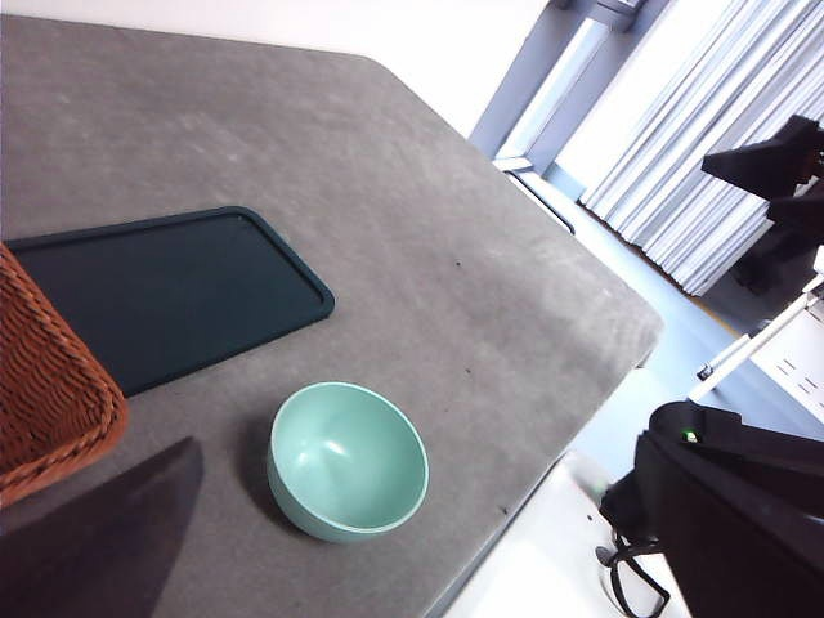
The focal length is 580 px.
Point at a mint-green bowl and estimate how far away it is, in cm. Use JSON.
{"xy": [349, 461], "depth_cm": 46.5}
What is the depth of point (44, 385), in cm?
35.7
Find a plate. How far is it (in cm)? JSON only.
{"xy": [166, 298], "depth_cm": 49.6}
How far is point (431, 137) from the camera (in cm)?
106.4
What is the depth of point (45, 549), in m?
0.080
